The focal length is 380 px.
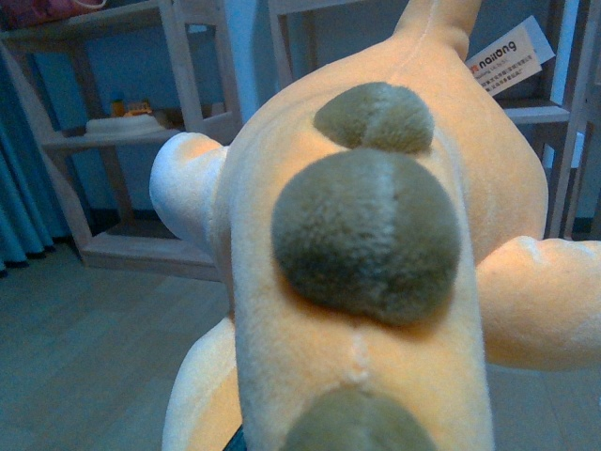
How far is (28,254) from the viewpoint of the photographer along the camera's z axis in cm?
147.4

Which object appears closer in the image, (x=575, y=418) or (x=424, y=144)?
(x=424, y=144)

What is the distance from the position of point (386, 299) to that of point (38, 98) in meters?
1.515

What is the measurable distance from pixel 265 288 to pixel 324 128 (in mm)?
31

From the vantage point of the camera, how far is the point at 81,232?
4.618ft

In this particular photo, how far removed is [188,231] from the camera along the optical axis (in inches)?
5.00

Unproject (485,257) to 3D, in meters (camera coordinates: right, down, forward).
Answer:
(0.053, 0.008, 0.106)

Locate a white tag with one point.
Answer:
(502, 56)

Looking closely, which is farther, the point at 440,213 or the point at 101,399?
the point at 101,399

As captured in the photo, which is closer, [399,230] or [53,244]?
[399,230]

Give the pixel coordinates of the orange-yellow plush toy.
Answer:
[441, 367]

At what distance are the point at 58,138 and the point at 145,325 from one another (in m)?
0.727

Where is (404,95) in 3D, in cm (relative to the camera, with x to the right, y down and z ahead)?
(1.8, -2.3, 6.4)

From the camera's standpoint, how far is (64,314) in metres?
1.113

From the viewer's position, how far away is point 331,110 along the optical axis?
0.223 feet

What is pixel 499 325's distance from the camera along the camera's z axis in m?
0.100

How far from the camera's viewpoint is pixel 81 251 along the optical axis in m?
1.370

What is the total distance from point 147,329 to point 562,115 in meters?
1.145

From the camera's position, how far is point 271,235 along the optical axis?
61 millimetres
